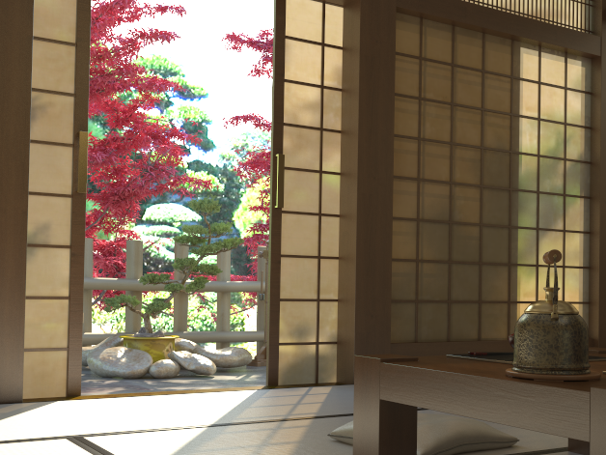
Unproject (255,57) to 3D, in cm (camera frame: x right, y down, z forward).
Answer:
(-62, -225, 1154)

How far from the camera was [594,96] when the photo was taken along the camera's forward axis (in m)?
6.02

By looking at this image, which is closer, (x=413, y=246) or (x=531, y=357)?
(x=531, y=357)

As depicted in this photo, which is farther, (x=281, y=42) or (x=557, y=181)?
(x=557, y=181)

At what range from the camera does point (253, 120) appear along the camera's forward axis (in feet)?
29.6

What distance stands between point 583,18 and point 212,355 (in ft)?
12.0

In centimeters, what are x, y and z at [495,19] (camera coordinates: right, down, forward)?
(124, -134, 551)

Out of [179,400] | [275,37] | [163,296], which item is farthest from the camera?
[163,296]

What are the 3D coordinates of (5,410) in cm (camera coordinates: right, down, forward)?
(-126, 77, 370)

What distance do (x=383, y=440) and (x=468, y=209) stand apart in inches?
131

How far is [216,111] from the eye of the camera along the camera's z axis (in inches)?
446

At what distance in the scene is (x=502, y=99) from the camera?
563 cm

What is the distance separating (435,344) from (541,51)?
2.19 m

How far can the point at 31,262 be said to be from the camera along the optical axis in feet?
13.8

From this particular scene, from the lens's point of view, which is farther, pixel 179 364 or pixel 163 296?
pixel 163 296

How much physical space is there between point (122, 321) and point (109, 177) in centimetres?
310

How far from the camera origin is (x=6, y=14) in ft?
13.2

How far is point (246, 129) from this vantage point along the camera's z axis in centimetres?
1144

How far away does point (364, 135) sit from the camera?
4.96m

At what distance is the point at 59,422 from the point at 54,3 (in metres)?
2.10

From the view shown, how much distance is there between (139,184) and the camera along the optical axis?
7468 millimetres

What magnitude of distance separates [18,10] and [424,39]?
2407 millimetres

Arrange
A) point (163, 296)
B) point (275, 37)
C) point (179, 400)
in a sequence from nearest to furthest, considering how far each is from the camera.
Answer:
point (179, 400)
point (275, 37)
point (163, 296)
